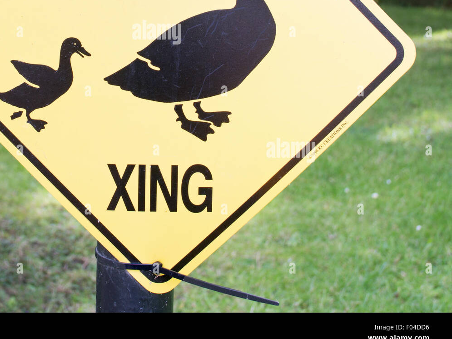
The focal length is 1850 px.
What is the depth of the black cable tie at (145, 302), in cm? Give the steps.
Edge pixels: (95, 302), (278, 302)
True size ≈ 14.9 cm
Size in pixels = 278 - 95 = 183 px
Depth = focal length * true size / size in pixels = 1850 * 14.9 / 183 = 150.6 cm
